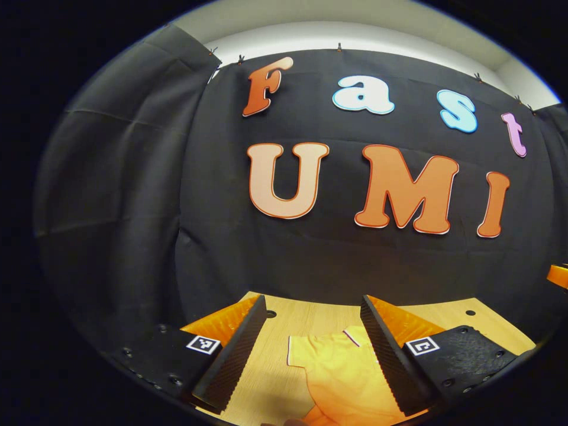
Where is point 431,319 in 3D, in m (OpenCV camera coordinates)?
(0.535, 0.468, 0.441)

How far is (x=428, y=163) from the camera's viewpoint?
0.513 m

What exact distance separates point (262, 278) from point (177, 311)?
1.576 feet

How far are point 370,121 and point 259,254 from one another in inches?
29.75

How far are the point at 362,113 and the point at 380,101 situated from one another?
107 millimetres

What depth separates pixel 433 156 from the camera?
1.646ft

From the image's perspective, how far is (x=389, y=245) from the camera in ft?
1.990

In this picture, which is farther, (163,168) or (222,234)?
(222,234)

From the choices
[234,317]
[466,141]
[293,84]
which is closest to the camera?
[234,317]

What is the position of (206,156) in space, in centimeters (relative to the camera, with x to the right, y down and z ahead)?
(-34.8, -27.7, 74.9)

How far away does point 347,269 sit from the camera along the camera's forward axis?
0.672 meters

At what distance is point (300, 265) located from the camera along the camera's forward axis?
734 millimetres

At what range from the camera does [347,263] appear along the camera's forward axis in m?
0.669

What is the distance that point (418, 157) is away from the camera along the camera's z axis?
0.527 m

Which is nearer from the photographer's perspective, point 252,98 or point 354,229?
point 354,229

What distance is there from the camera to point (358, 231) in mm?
641

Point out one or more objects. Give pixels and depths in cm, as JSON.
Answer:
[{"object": "sleeve", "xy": [305, 354], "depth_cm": 38.5}]

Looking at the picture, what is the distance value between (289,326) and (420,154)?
2.738ft
